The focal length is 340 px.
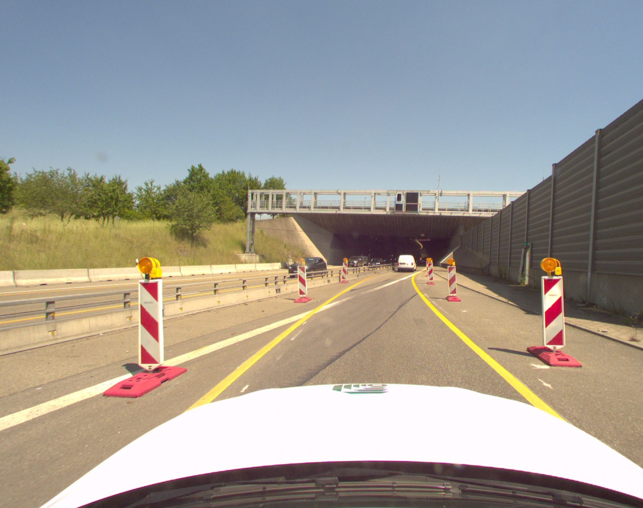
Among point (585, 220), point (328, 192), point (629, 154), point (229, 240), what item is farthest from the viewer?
point (229, 240)

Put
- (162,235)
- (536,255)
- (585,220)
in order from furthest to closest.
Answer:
(162,235) > (536,255) > (585,220)

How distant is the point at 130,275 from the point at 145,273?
1.18 metres

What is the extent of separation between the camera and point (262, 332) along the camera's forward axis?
715 cm

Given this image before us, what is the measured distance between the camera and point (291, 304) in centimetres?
1171

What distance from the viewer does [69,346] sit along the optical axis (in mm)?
6437

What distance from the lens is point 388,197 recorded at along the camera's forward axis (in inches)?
1482

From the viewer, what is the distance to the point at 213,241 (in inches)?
1620

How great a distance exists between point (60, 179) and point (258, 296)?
27.6 metres

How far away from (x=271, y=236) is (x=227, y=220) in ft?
23.9

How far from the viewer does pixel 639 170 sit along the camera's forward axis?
808cm

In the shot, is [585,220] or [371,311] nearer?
[371,311]

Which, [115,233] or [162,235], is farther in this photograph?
[162,235]

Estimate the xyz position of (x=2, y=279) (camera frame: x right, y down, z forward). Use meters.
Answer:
(-15.58, 1.26, 18.32)

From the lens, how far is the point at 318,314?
29.8 ft

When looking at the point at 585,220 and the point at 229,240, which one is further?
the point at 229,240

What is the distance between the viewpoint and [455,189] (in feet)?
116

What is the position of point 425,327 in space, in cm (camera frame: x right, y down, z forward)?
(234, 161, 727)

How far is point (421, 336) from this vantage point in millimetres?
6408

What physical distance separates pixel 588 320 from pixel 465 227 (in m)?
50.5

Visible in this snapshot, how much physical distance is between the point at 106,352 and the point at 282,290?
8866 millimetres

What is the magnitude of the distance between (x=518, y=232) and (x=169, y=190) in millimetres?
41610

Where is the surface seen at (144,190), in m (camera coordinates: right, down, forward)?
(-21.62, -7.70, 44.26)
